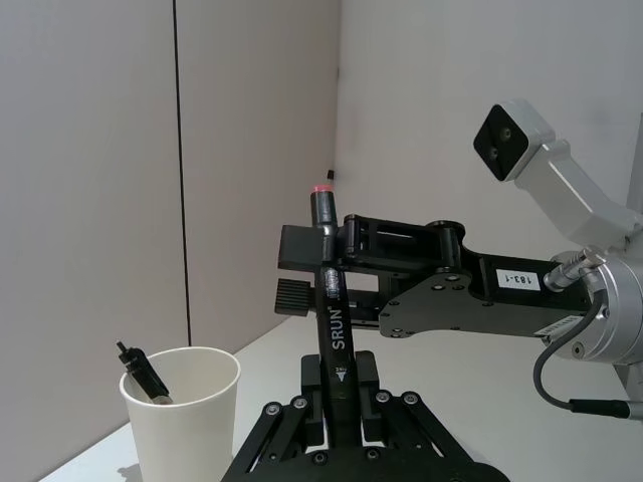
<question>So how far away from us is the surface at (143, 74) in this picture? Use mm. Number only.</question>
<answer>396</answer>
<question>In this picture, how far from the camera is the black marker pen seen at (332, 321)? Use mm. Number only.</question>
<answer>160</answer>
<question>The surface at (289, 359) is it farther from camera than the surface at (520, 192)?</question>
<answer>Nope.</answer>
<question>Can you tell how far the surface at (232, 350) is from the camera? Use mm. Number only.</question>
<answer>574</answer>
